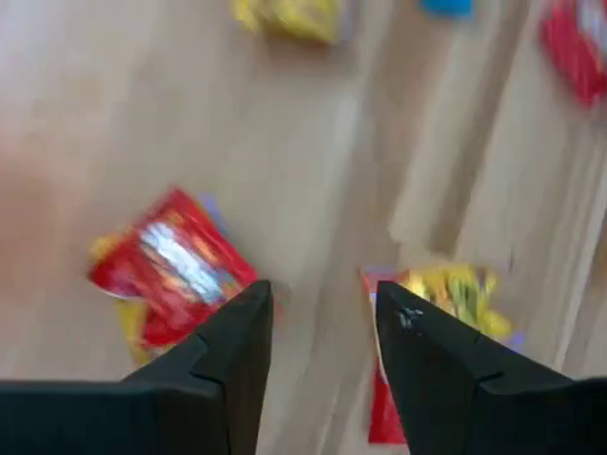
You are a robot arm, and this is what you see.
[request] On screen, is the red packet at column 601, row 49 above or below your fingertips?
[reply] above
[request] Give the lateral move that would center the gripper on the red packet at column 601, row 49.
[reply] right: 18.6 cm
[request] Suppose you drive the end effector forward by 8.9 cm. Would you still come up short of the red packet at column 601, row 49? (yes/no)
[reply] yes
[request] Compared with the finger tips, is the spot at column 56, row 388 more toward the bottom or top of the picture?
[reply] bottom
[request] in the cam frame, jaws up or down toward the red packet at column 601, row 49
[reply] up
